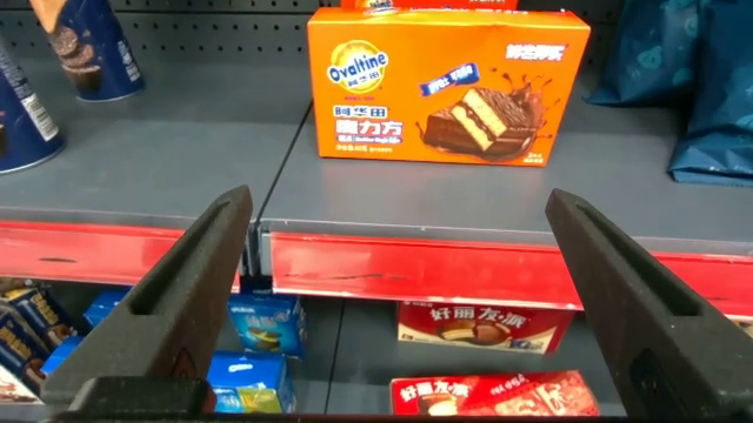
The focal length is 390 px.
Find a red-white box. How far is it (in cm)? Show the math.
Pixel: (487, 327)
Edge pixels: (398, 322), (564, 332)
Apparent size = √((564 - 398)² + (332 - 322)²) = 166 px
Physical size ≈ 26.2 cm
Distance = focal length · physical size / apparent size = 390 · 26.2 / 166 = 61.6 cm
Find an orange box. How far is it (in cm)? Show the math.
Pixel: (442, 82)
Edge pixels: (312, 83), (569, 89)
Apparent size = √((569 - 312)² + (89 - 83)²) = 257 px
Physical size ≈ 18.5 cm
Distance = focal length · physical size / apparent size = 390 · 18.5 / 257 = 28.1 cm
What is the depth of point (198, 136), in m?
0.350
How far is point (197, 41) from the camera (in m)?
0.476
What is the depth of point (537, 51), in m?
0.258
